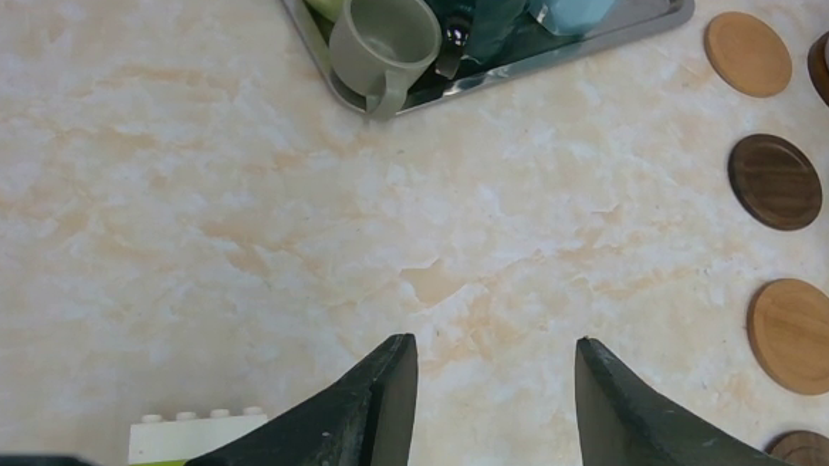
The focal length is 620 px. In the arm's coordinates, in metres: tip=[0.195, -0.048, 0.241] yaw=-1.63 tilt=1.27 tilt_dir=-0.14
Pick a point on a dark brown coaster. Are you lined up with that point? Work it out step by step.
Dark brown coaster: at (771, 174)
Where the gripper would land if lowered straight down: (381, 455)
Offset right in the image ≈ 0.306 m
Offset up in the image ≈ 0.236 m
Image right, in the arm's axes = (cos(yaw), sin(yaw)) = (cos(-1.63), sin(-1.63)) = (-0.059, -0.998)
Image up, in the arm's axes = (-sin(yaw), cos(yaw)) = (0.998, -0.059)
Move = offset right × image right + offset up × image up = 0.306 × (-0.059, -0.998) + 0.236 × (0.998, -0.059) = (0.217, -0.319) m
Goal = tip + move = (0.195, -0.048) + (0.217, -0.319) = (0.412, -0.367) m
Length of the move = √(0.217² + (-0.319)²) = 0.386 m
Lined up (within 0.02 m)? 0.386 ≥ 0.02, so no
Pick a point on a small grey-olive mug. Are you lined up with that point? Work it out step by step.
Small grey-olive mug: at (386, 26)
Where the gripper would land if lowered straight down: (381, 455)
Offset right in the image ≈ -0.022 m
Offset up in the image ≈ 0.276 m
Image right, in the arm's axes = (cos(yaw), sin(yaw)) = (cos(-1.63), sin(-1.63)) = (-0.059, -0.998)
Image up, in the arm's axes = (-sin(yaw), cos(yaw)) = (0.998, -0.059)
Move = offset right × image right + offset up × image up = -0.022 × (-0.059, -0.998) + 0.276 × (0.998, -0.059) = (0.277, 0.006) m
Goal = tip + move = (0.195, -0.048) + (0.277, 0.006) = (0.472, -0.042) m
Length of the move = √(0.277² + 0.006²) = 0.277 m
Lined up (within 0.02 m)? 0.277 ≥ 0.02, so no
